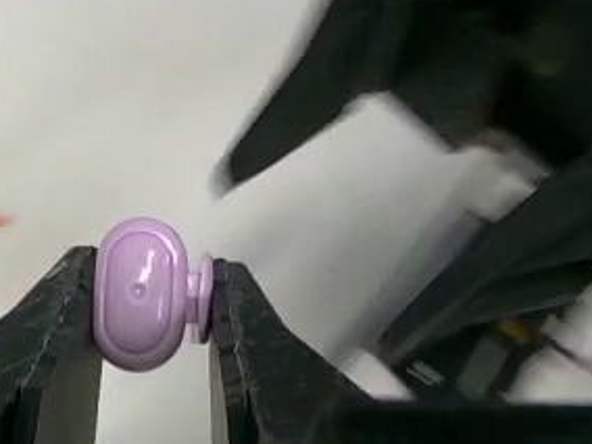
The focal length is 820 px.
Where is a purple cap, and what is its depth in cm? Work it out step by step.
Location: (151, 292)
Opposite edges: (150, 368), (156, 220)
Apparent span = sqrt((156 - 150)^2 + (368 - 220)^2) = 148 px
Real span ≈ 2.4 cm
Depth = focal length * real span / apparent span = 820 * 2.4 / 148 = 13.3 cm
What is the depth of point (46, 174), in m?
0.572
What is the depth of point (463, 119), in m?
0.277
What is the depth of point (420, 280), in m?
0.671
